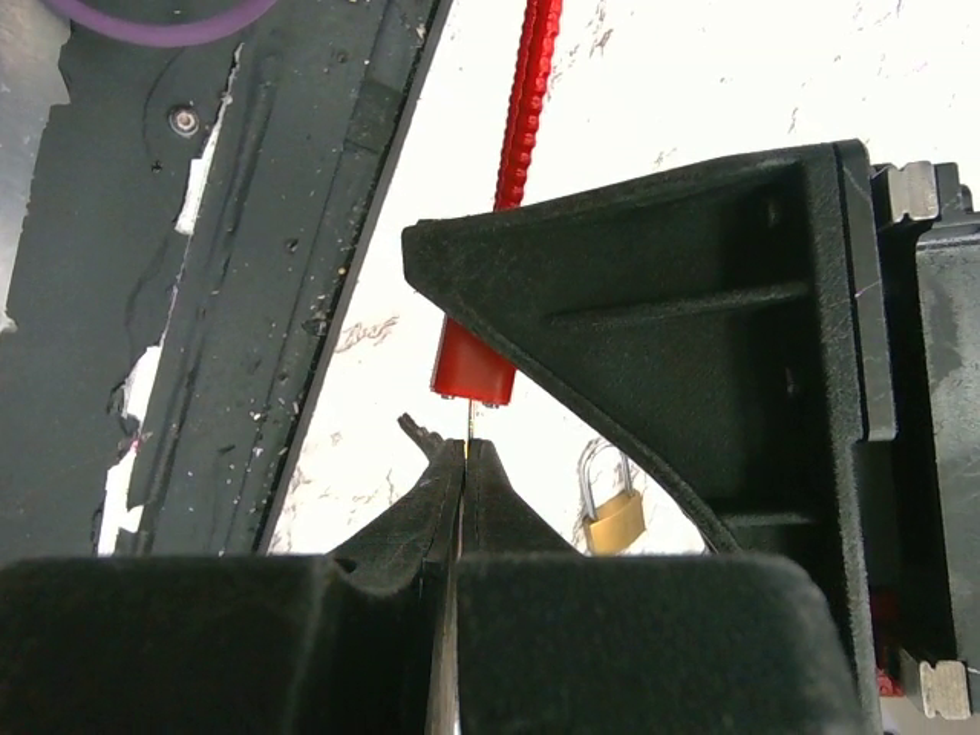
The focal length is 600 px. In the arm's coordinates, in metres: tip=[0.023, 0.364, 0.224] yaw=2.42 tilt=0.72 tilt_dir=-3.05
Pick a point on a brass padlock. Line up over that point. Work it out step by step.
Brass padlock: at (614, 524)
Spot straight below the gripper: (273, 286)
Error right in the picture ≈ 0.246 m
Error up in the picture ≈ -0.234 m
Picture right, in the arm's axes = (cos(yaw), sin(yaw)) = (cos(2.42), sin(2.42)) = (-0.751, 0.661)
Picture up, in the arm's axes = (-sin(yaw), cos(yaw)) = (-0.661, -0.751)
Move = error right · picture right + error up · picture up = 0.246 · (-0.751, 0.661) + (-0.234) · (-0.661, -0.751) = (-0.030, 0.338) m
Goal = tip + move = (0.023, 0.364) + (-0.030, 0.338) = (-0.007, 0.702) m
Length of the move = √((-0.030)² + 0.338²) = 0.339 m
Lined up to begin with (within 0.02 m)? 0.339 ≥ 0.02, so no
